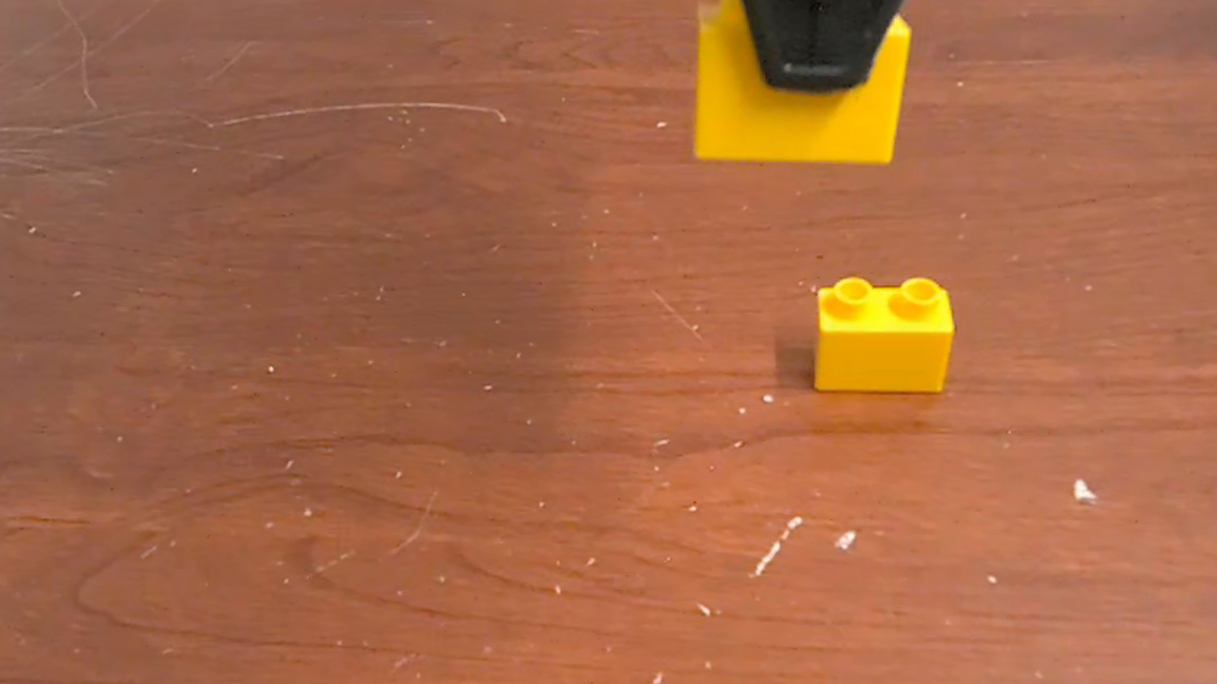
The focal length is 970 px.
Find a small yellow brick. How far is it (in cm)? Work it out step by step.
Pixel: (879, 330)
Endpoints: (818, 333), (952, 336)
Apparent size = sqrt((952 - 818)**2 + (336 - 333)**2) = 134 px
Physical size ~ 3.1 cm
Depth = focal length * physical size / apparent size = 970 * 3.1 / 134 = 22.4 cm
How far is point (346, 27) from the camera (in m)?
0.408
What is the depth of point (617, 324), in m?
0.260
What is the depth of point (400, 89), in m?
0.364
